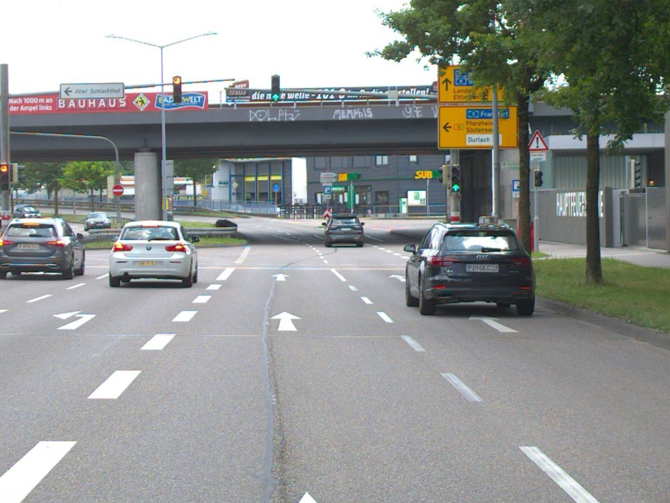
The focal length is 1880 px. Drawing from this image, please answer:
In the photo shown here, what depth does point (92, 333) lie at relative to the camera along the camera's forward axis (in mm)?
24096

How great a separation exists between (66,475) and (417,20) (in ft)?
110

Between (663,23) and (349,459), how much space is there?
1946 centimetres

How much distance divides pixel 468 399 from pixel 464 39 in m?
30.3

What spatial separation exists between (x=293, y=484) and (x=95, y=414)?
3.86 metres

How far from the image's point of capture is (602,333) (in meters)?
25.0

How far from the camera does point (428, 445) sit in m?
12.8

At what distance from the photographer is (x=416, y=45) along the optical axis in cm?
4454

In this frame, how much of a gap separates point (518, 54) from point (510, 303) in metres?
14.7

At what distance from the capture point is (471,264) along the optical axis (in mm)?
28037

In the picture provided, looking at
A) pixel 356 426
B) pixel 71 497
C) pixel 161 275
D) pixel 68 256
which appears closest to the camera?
pixel 71 497

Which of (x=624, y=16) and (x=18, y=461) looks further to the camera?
(x=624, y=16)

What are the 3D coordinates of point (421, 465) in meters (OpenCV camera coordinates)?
(0.53, 1.31, 11.60)

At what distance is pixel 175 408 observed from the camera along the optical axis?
585 inches

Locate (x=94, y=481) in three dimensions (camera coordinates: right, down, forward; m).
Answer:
(-1.37, 1.31, 10.74)

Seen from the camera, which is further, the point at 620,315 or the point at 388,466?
the point at 620,315

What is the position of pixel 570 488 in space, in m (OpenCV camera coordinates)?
(1.34, 1.34, 10.70)

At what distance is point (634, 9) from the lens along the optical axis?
27.7 metres

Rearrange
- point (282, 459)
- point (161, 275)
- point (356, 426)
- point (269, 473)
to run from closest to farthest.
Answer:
point (269, 473) → point (282, 459) → point (356, 426) → point (161, 275)

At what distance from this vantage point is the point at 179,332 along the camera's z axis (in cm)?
2439

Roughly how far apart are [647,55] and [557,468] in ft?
62.0

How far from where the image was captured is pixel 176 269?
39.7 m

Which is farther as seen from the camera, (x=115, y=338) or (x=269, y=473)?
(x=115, y=338)
